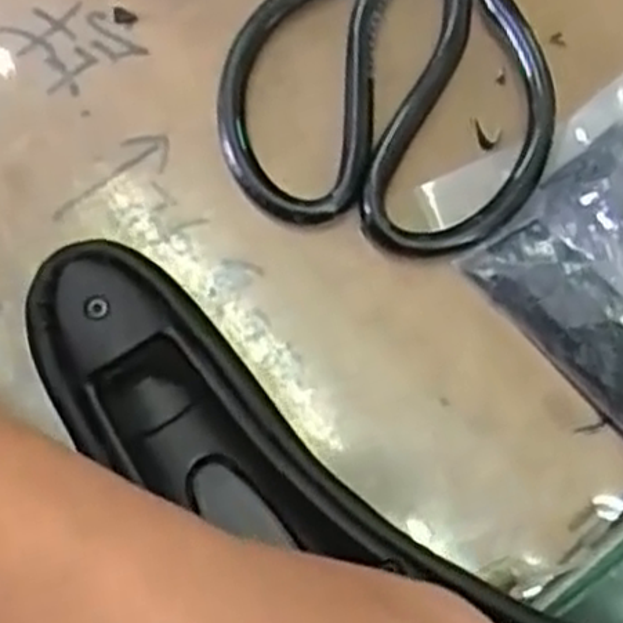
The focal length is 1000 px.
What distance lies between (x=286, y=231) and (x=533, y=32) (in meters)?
0.106

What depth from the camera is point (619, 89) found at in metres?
0.305

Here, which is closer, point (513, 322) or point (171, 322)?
point (171, 322)

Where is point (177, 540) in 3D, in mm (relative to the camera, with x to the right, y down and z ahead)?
(-27, 47, 206)

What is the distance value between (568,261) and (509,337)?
3.0 cm

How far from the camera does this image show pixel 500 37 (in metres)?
0.325

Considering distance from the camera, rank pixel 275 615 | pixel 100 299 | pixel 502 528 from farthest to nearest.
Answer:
1. pixel 502 528
2. pixel 100 299
3. pixel 275 615

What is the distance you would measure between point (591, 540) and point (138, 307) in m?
0.151

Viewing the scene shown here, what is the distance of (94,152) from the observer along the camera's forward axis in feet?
1.074

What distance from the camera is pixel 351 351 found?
1.016 feet

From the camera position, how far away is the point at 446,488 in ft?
1.002

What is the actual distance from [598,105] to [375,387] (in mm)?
113

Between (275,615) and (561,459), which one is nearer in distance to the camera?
(275,615)

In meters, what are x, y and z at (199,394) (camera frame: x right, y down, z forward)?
(-0.031, 0.023, 0.279)

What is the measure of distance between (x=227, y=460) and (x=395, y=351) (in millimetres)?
65

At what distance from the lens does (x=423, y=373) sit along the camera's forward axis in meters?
0.308

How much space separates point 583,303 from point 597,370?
2.0 cm

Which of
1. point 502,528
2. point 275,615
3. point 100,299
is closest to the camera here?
point 275,615

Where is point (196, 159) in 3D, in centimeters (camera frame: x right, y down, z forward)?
(-3.7, -4.9, 32.3)

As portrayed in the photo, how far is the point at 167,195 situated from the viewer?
322 millimetres

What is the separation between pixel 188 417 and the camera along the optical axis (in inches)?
11.06

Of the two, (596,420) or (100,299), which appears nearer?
(100,299)

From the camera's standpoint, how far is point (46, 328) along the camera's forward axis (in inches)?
10.91
